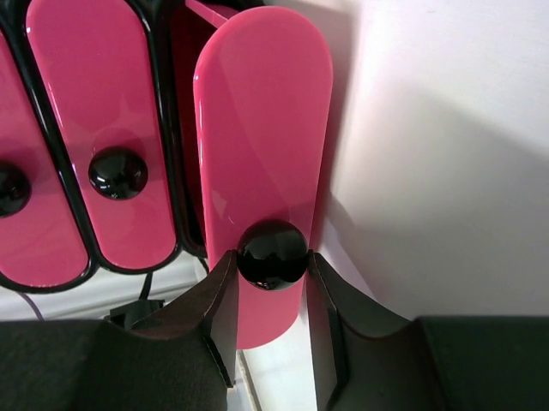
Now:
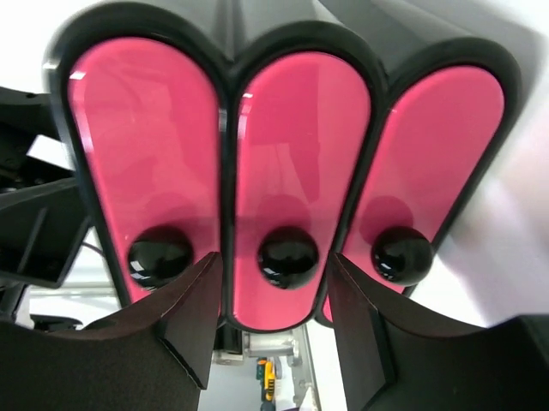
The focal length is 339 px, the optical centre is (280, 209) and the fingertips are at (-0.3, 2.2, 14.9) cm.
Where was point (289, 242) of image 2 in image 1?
[113, 156]
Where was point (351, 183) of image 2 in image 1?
[155, 96]
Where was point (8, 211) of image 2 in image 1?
out of view
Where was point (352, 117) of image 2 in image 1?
[125, 28]
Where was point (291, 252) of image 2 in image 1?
[117, 166]
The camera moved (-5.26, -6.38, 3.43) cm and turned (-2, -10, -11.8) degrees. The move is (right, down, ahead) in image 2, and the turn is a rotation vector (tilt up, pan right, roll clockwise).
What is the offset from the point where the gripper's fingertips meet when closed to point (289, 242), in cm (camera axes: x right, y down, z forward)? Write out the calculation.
Match in image 1: (113, 156)
Lens distortion: small
Corrected for the turn = (113, 156) rotated by (2, 10, 11.8) degrees = (194, 122)
Disparity in y = 122 - 242 = -120 px
Pixels from centre = 122 - 209 = -87 px
Depth = (focal length * move down - pixels from centre * move ahead) / disparity = (339 * (-6.38) - (-87) * 3.43) / (-120) = (-2162.82 - (-298.41)) / (-120) = -1864.41 / (-120) = 15.5 cm
Right of the camera = (x - centre x) * depth / focal length = (289 - 280) * 15.5 / 339 = 0.4 cm
Down from the camera = (y - centre y) * depth / focal length = (242 - 209) * 15.5 / 339 = 1.5 cm
From the fingertips = (right, down, depth) - fingertips = (0.4, 1.5, 15.5) - (-0.3, 2.2, 14.9) = (0.7, -0.7, 0.6) cm
Between the fingers? maybe
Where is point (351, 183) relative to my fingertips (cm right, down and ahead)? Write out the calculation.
Match in image 1: (155, 96)
Lens distortion: small
Corrected for the turn = (155, 96) rotated by (2, 10, 11.8) degrees = (243, 71)
Disparity in y = 71 - 183 = -112 px
Pixels from centre = 71 - 209 = -138 px
Depth = (focal length * move down - pixels from centre * move ahead) / disparity = (339 * (-6.38) - (-138) * 3.43) / (-112) = (-2162.82 - (-473.34)) / (-112) = -1689.48 / (-112) = 15.1 cm
Right of the camera = (x - centre x) * depth / focal length = (351 - 280) * 15.1 / 339 = 3.2 cm
Down from the camera = (y - centre y) * depth / focal length = (183 - 209) * 15.1 / 339 = -1.2 cm
From the fingertips = (right, down, depth) - fingertips = (3.2, -1.2, 15.1) - (-0.3, 2.2, 14.9) = (3.5, -3.4, 0.2) cm
Between the fingers? no
